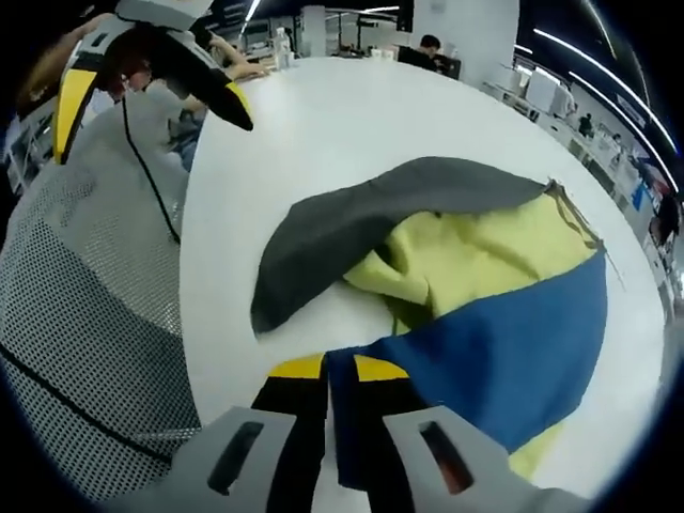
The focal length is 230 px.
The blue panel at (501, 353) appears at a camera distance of 3.4 inches.
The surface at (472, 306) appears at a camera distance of 4.2 inches.
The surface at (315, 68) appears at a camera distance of 28.1 inches.
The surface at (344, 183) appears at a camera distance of 8.5 inches.
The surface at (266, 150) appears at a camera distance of 10.2 inches.
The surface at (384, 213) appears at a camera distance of 5.2 inches.
